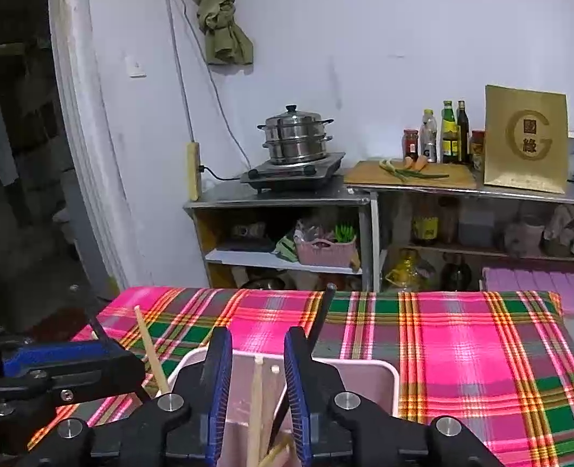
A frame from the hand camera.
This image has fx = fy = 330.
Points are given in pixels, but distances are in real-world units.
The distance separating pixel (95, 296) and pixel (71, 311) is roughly 0.7 ft.
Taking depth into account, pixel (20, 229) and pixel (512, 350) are 9.9 ft apart.
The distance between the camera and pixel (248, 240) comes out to 4.6 ft.
